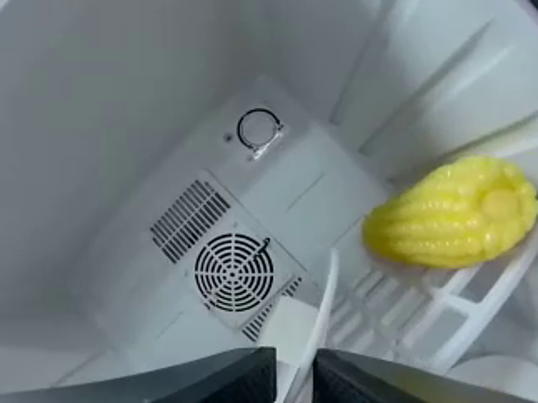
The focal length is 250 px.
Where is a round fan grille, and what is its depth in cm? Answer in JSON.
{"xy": [234, 270], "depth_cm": 24.7}
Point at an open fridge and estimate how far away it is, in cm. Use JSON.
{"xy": [89, 110], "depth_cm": 12.8}
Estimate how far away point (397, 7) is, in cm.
8.9
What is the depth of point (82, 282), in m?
0.242
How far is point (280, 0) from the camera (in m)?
0.132
